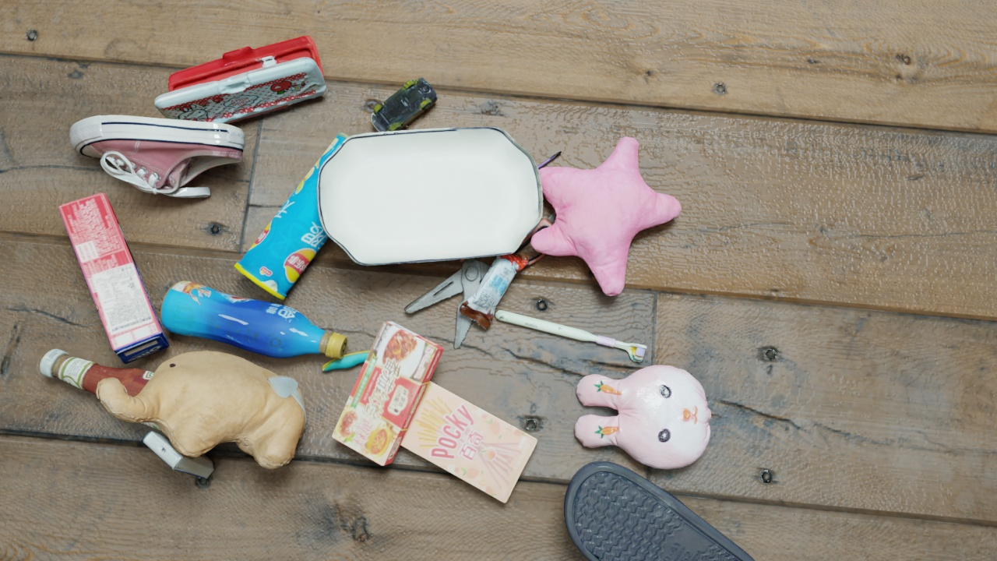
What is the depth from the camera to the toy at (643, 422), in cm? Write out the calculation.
Edge pixels: (574, 426), (710, 426)
Real size across the line of sight ≈ 16.1 cm
Size in the image = 710 − 574 = 136 px
Focal length ≈ 710 px
Depth = focal length × real size ÷ size in the image = 710 × 16.1 ÷ 136 = 84.1 cm
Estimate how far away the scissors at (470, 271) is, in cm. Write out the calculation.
Edge pixels: (413, 313), (547, 211)
Real size across the line of sight ≈ 21.0 cm
Size in the image = √((547 − 413)² + (313 − 211)²) = 168 px
Depth = focal length × real size ÷ size in the image = 710 × 21.0 ÷ 168 = 88.8 cm
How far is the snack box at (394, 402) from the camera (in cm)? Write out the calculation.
Edge pixels: (415, 332), (359, 453)
Real size across the line of sight ≈ 15.5 cm
Size in the image = √((415 − 359)² + (453 − 332)²) = 133 px
Depth = focal length × real size ÷ size in the image = 710 × 15.5 ÷ 133 = 82.7 cm
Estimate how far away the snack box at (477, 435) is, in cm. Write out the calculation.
Edge pixels: (414, 413), (522, 472)
Real size across the line of sight ≈ 14.8 cm
Size in the image = √((522 − 414)² + (472 − 413)²) = 123 px
Depth = focal length × real size ÷ size in the image = 710 × 14.8 ÷ 123 = 85.4 cm
